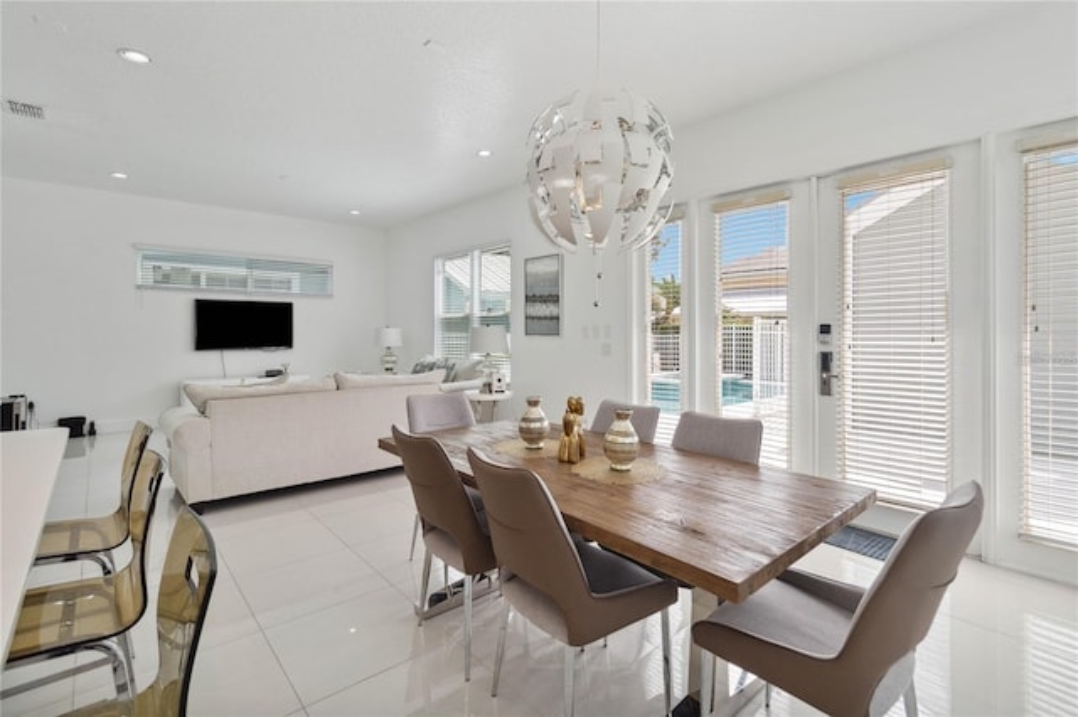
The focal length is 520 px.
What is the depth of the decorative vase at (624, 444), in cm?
186.1
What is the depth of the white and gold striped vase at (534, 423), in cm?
223.0
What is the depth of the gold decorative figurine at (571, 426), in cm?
205.7
